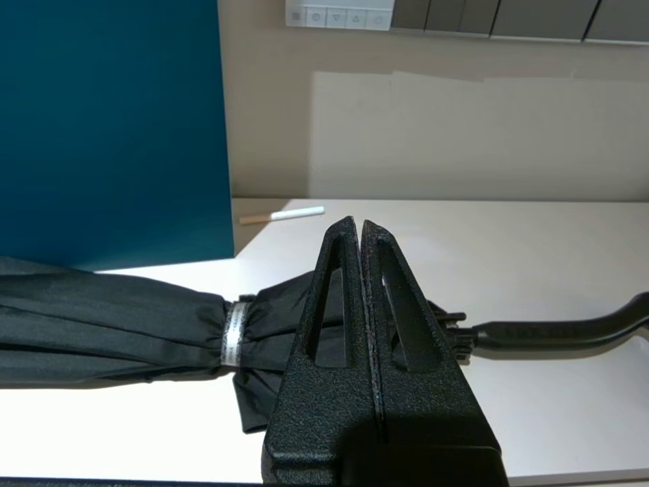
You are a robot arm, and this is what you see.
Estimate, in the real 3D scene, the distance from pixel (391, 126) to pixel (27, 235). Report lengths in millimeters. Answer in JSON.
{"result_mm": 336}
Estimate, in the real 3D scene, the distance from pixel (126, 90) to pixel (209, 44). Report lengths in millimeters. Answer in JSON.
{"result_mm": 61}
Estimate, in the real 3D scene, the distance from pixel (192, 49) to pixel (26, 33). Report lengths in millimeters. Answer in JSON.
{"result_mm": 89}
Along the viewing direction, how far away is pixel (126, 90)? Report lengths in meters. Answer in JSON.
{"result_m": 0.278}
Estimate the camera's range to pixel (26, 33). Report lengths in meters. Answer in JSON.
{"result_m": 0.246}
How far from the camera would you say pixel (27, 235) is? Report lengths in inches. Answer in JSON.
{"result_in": 13.5}
